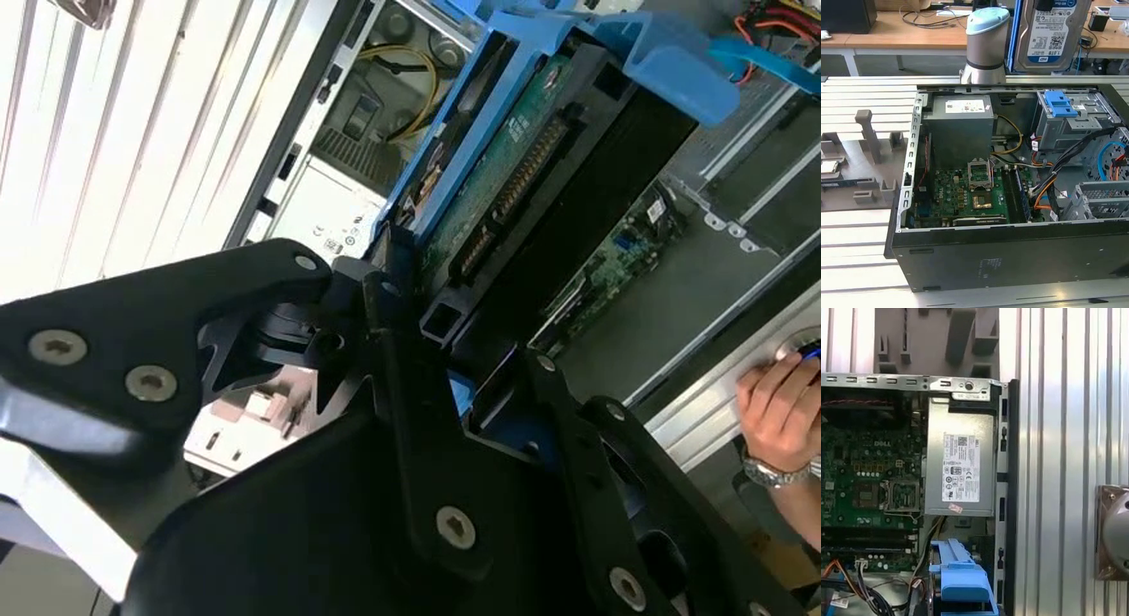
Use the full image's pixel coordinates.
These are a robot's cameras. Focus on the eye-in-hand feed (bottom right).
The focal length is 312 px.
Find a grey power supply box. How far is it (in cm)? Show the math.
Position in the image: (960, 465)
Endpoints: (959, 513), (962, 411)
Span in the image = √((962 − 959)² + (513 − 411)²) = 102 px
Actual span ≈ 11.9 cm
Distance = focal length × actual span / span in the image = 312 × 11.9 / 102 = 36.4 cm
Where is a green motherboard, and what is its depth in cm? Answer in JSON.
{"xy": [855, 488], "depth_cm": 49.2}
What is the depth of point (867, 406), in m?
0.353
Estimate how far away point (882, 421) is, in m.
0.404
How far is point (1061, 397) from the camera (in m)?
0.526
